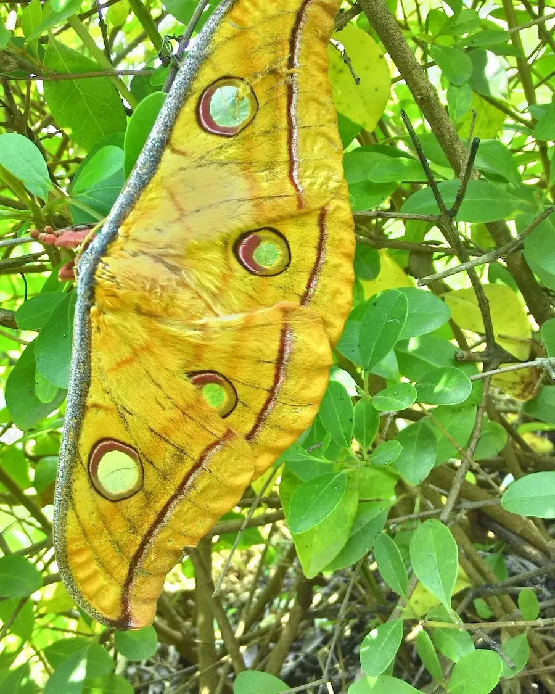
[INFO] the oval green leaf at (435, 559) real-world length: 0.8 in
[INFO] the yellowing leaf at (369, 74) maximum length: 1.1 in
[INFO] the green leaf at (472, 205) breadth: 0.4 in
